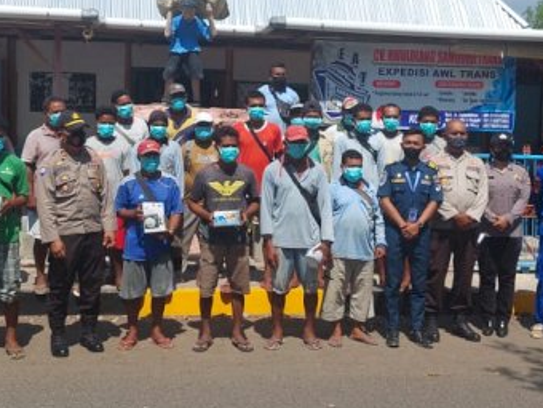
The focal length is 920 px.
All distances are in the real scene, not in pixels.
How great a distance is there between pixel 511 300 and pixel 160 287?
10.3 feet

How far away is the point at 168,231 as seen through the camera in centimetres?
730

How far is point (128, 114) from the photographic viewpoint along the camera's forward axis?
8488mm

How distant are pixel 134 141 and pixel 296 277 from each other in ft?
6.93

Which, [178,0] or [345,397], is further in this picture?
[178,0]

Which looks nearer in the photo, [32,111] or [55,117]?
[55,117]

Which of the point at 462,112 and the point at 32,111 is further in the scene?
the point at 32,111

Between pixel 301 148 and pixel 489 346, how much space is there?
235 cm

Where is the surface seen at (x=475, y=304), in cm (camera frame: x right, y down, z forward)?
(192, 95, 875)

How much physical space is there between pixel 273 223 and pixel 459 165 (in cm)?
175

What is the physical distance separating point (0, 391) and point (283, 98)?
4.62 metres

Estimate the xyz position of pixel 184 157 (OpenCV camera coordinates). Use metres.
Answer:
(-0.79, -0.42, 8.42)

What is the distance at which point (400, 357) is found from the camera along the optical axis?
24.2 feet

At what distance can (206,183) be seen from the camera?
7374 millimetres

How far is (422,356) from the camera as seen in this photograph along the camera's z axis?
24.5ft

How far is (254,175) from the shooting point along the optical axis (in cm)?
792

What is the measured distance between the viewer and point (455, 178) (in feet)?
26.0

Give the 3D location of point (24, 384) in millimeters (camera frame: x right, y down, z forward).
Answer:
(-1691, 1234, 6410)

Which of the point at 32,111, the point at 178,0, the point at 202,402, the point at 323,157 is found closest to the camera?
the point at 202,402

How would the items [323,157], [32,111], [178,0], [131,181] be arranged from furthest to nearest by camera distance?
[32,111]
[178,0]
[323,157]
[131,181]

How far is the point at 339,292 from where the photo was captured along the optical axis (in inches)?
301

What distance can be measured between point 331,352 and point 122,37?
7.14 metres

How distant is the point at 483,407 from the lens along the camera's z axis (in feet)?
19.9
